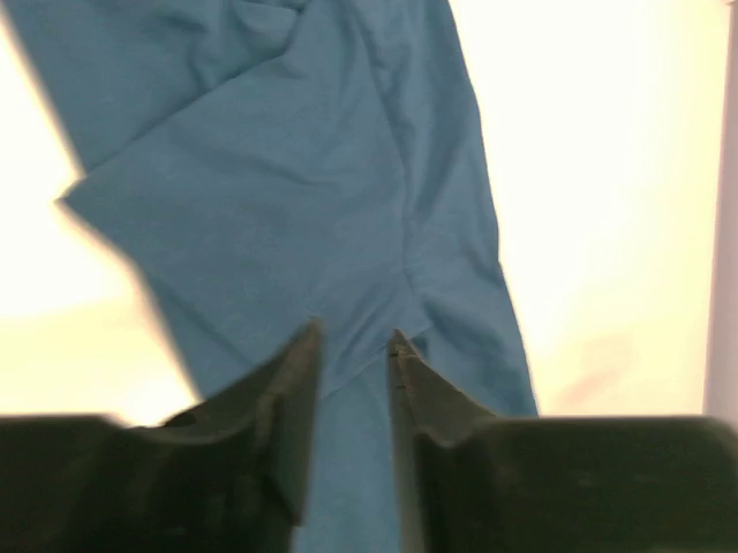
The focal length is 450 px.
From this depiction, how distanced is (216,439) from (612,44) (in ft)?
1.73

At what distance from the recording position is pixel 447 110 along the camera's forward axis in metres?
0.33

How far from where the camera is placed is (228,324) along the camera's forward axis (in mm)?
261

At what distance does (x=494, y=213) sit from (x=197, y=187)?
227mm

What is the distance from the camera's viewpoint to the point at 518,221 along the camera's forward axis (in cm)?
38.7

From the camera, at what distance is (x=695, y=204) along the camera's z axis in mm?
562

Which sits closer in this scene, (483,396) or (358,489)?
(358,489)

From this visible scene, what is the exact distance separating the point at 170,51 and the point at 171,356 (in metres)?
0.16

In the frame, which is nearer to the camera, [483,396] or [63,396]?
[63,396]

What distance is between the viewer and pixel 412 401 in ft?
0.28

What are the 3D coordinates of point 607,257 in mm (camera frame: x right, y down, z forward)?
(243, -25, 464)

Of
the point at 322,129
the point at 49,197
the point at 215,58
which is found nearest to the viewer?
the point at 49,197

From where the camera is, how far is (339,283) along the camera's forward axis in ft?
0.97

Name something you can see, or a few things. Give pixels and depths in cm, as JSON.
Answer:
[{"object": "shirt", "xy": [301, 173], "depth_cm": 27.6}]

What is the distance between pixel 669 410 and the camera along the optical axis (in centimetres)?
57.2

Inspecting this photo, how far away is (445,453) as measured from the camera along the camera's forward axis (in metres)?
0.04

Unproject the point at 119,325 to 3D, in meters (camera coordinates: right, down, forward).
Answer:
(-0.131, 0.023, 0.232)
